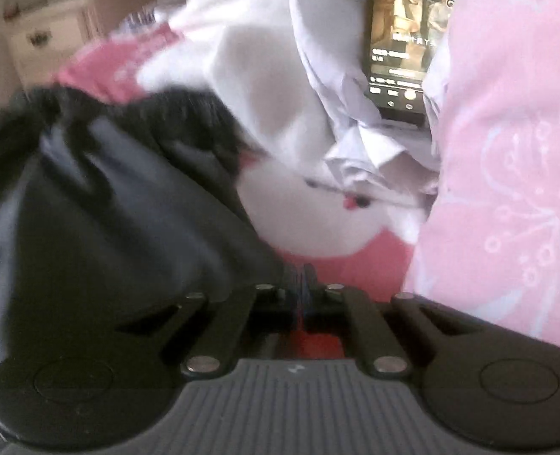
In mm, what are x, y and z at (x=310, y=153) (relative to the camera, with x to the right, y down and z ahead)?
(18, -45, 189)

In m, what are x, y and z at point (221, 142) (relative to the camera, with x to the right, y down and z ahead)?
(-0.042, -0.060, 0.218)

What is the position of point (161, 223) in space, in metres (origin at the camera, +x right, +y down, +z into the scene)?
(-0.064, -0.002, 0.164)

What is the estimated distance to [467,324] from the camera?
0.235 feet

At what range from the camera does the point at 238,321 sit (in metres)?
0.078

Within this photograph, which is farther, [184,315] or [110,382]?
[184,315]

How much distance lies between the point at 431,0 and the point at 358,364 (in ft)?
0.694

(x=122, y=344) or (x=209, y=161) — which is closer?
(x=122, y=344)

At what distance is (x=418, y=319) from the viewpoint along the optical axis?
0.250ft

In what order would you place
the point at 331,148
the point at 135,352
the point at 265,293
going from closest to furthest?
the point at 135,352
the point at 265,293
the point at 331,148

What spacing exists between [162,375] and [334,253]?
5.52 inches

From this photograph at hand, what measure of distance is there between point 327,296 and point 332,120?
12.4 cm

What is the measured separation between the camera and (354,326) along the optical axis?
76 millimetres

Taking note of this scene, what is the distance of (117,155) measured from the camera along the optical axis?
0.623 feet

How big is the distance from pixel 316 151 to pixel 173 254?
102 mm

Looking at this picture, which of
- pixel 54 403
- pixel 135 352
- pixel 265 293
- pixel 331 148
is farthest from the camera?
pixel 331 148

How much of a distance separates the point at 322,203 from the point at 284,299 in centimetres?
10.9

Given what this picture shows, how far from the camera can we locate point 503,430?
0.037 metres

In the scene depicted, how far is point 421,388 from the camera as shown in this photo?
0.171ft

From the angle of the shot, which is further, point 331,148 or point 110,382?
point 331,148

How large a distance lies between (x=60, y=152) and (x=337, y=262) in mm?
202

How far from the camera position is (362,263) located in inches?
7.15

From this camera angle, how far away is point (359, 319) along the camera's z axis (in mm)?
78
